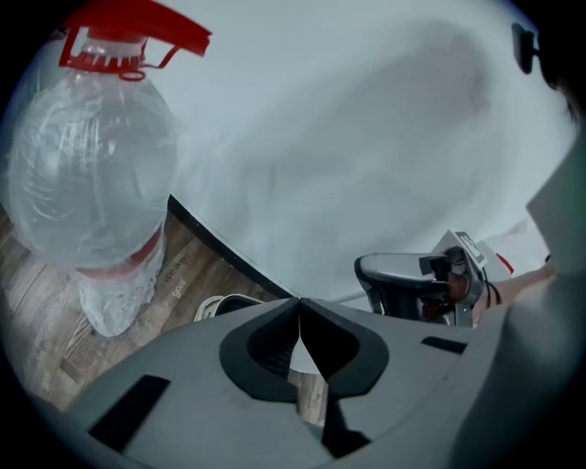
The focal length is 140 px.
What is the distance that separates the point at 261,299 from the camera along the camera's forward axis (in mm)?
540

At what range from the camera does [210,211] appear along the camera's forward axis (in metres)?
0.38

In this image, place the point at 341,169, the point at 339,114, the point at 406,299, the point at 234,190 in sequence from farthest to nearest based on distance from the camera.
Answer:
the point at 234,190, the point at 341,169, the point at 339,114, the point at 406,299

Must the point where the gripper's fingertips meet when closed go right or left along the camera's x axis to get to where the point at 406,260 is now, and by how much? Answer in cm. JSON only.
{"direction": "right", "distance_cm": 10.1}

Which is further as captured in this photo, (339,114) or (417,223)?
(417,223)

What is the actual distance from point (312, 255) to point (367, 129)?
0.34m

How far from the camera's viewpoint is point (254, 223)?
38.0 centimetres

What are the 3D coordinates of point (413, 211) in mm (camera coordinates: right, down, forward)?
(286, -55, 268)

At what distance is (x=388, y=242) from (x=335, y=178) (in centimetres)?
22.8

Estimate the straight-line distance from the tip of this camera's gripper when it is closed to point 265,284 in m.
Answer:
0.47

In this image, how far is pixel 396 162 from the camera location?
8.73 inches

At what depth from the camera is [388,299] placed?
4.79 inches

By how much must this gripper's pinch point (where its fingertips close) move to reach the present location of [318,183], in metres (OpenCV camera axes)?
(0.045, -0.162, 0.175)

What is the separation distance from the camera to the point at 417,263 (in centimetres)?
10.7

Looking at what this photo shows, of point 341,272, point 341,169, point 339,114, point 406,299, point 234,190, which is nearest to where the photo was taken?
point 406,299

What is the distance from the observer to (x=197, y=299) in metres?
0.37

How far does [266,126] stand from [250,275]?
0.49 metres

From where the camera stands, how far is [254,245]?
435 millimetres

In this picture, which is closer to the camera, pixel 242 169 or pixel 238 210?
pixel 242 169

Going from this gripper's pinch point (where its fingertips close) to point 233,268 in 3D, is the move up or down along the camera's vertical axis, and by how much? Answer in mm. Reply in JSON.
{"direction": "down", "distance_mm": 82}

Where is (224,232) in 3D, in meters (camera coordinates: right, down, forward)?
(-0.223, -0.006, 0.421)

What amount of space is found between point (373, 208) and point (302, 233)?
0.19 meters

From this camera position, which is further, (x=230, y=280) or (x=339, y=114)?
(x=230, y=280)

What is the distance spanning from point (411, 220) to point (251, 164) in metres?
0.41

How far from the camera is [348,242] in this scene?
14.12 inches

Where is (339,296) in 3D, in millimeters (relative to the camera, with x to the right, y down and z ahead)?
(184, 252, 516)

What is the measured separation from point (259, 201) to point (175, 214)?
34.0cm
